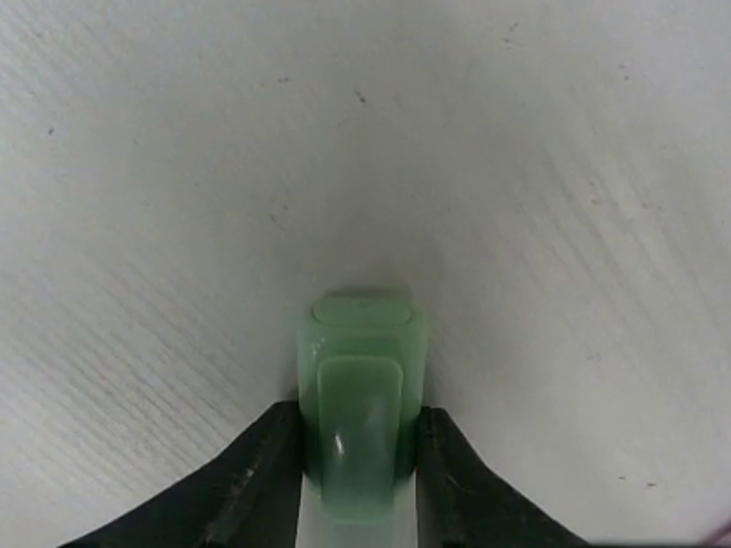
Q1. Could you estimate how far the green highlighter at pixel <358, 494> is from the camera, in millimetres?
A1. 136 mm

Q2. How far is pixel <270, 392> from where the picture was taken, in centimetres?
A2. 14.5 cm

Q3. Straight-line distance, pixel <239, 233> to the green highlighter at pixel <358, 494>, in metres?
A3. 0.055 m

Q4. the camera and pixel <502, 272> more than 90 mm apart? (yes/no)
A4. yes

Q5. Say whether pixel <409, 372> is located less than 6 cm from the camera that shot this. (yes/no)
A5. no

